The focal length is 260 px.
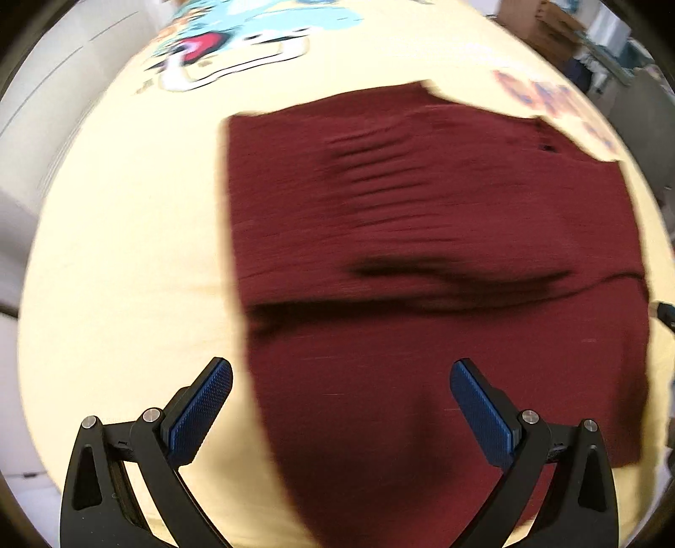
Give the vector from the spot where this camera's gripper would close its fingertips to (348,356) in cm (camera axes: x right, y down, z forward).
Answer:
(0.6, 0.8, 1.9)

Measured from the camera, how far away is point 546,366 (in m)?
0.143

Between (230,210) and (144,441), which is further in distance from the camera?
(230,210)

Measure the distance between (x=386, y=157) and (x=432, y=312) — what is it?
0.105m

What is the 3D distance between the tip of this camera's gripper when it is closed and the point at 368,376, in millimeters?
32

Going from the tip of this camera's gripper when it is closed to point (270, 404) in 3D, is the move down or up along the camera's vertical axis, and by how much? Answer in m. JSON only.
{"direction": "down", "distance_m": 0.038}

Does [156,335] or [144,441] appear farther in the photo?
[156,335]

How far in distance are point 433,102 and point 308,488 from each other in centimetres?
33.8

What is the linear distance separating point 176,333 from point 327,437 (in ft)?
0.409

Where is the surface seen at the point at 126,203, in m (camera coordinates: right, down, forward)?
(-0.213, -0.081, 0.186)

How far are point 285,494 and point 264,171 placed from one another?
0.223 metres

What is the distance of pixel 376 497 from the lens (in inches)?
5.05

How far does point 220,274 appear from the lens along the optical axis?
0.549ft

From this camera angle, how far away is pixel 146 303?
6.33 inches

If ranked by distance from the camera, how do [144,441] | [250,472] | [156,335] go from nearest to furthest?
1. [144,441]
2. [250,472]
3. [156,335]

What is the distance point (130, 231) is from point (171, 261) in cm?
7.0

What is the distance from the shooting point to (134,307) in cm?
16.0

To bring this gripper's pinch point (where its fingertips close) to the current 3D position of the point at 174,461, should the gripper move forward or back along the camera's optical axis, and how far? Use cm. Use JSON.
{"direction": "back", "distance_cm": 7.8}

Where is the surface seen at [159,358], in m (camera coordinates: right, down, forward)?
(-0.131, 0.055, 0.152)

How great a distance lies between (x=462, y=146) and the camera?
15.6 cm

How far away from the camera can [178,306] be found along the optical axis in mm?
161

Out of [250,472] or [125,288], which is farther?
[125,288]

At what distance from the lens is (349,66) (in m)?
0.235

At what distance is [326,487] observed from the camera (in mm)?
130

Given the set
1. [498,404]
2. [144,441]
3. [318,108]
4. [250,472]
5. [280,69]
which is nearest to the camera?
[144,441]

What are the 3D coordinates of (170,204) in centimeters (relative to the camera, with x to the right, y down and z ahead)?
(-14.5, -6.9, 18.2)

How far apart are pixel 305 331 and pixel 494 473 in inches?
6.95
